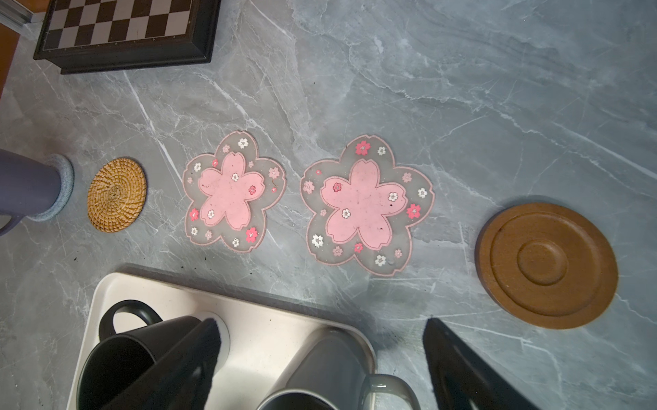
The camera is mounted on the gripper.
1. fingers to the dark-brown coaster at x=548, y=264 how far
[centimetres]
25.2 centimetres.
